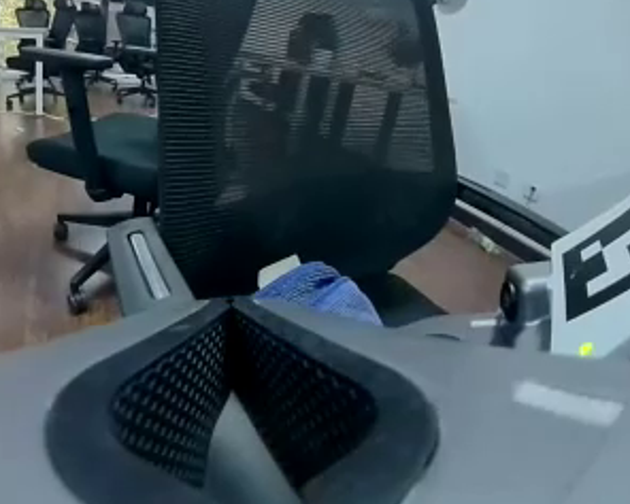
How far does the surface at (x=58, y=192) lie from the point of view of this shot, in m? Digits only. 1.20
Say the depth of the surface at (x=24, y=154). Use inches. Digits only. 53
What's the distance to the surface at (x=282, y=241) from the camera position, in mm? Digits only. 335
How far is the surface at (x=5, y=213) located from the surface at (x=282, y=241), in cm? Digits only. 137
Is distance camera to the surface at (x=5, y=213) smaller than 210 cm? Yes
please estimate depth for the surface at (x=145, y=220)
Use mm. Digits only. 227
